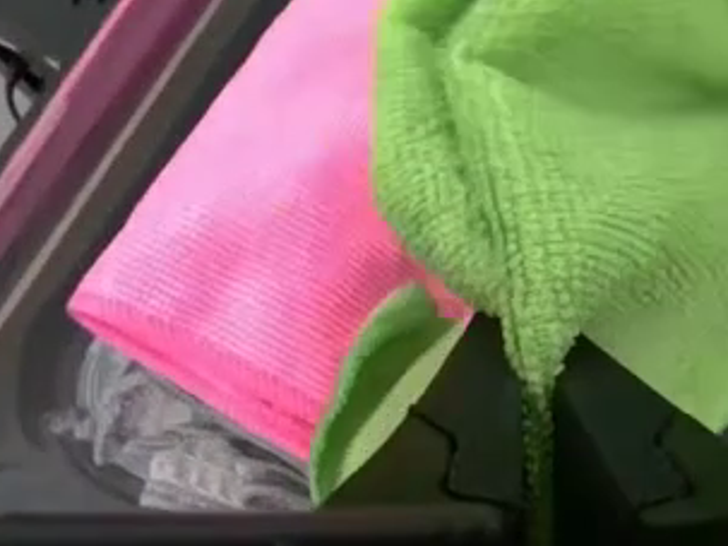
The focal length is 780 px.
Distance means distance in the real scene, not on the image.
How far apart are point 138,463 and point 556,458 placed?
0.20 meters

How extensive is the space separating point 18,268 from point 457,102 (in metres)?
0.20

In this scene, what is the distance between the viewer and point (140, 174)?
0.878ft

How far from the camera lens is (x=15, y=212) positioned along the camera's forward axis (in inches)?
10.18

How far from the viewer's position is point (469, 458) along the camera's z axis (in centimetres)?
6.6

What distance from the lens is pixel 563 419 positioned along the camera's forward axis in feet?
0.26

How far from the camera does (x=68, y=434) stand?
259 millimetres

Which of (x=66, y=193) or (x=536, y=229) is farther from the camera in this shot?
(x=66, y=193)

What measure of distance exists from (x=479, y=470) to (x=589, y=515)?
0.01 m

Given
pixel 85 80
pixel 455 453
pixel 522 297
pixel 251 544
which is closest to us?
pixel 251 544

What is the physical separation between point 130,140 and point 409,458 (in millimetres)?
222

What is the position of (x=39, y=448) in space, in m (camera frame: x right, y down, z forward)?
(-0.100, 0.054, 0.258)

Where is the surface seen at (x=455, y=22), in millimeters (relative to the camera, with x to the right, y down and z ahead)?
(15, -39, 120)

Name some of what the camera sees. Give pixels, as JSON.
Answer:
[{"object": "folded pink towel", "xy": [265, 236]}]

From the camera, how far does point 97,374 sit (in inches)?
10.27

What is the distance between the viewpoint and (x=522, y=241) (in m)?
0.10

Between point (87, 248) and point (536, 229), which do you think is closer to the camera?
point (536, 229)

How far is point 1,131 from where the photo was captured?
1.13 meters
